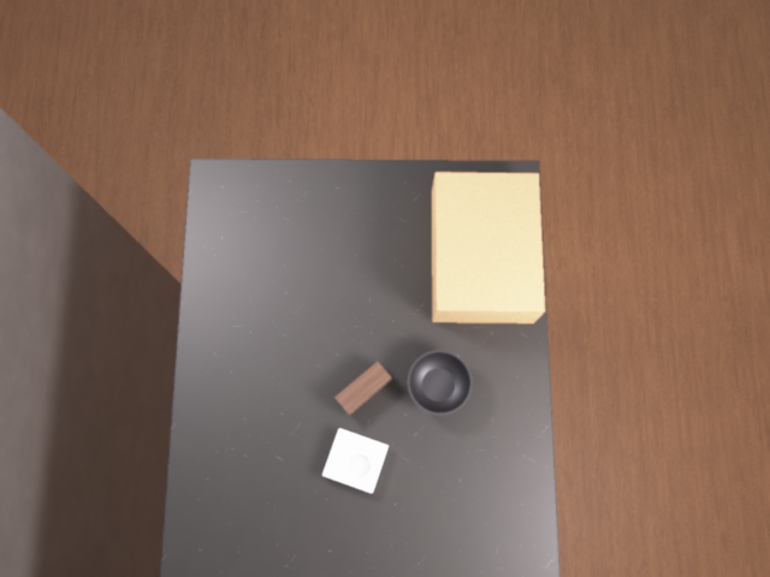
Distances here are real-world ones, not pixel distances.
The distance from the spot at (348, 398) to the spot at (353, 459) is 8.7 centimetres.
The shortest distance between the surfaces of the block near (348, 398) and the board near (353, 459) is 2.3 centimetres.
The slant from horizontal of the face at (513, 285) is 0°.
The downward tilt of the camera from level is 76°.
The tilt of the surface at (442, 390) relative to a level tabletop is 0°.
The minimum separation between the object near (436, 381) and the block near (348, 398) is 2.4 centimetres.
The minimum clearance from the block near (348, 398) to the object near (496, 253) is 10.4 centimetres.
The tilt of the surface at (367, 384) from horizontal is 0°.
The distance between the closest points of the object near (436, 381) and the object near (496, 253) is 4.8 centimetres.
